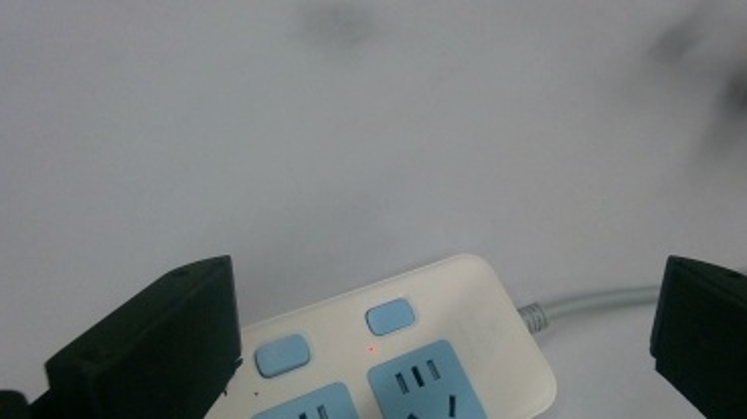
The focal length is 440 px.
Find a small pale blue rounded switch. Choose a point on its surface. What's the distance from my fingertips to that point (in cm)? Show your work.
Where the fingertips would meet: at (442, 272), depth ≈ 11.4 cm
Small pale blue rounded switch: at (389, 312), depth ≈ 17.5 cm
Ahead = object depth - fingertip depth = 17.5 - 11.4 = 6.1 cm
Right of the fingertips ≈ -1.6 cm
Down from the fingertips ≈ 2.0 cm
Distance = √(ahead² + right² + down²) = √(6.1² + (-1.6)² + 2.0²) = 6.6 cm
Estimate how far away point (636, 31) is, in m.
0.351
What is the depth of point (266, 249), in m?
0.211
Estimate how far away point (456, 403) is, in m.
0.160
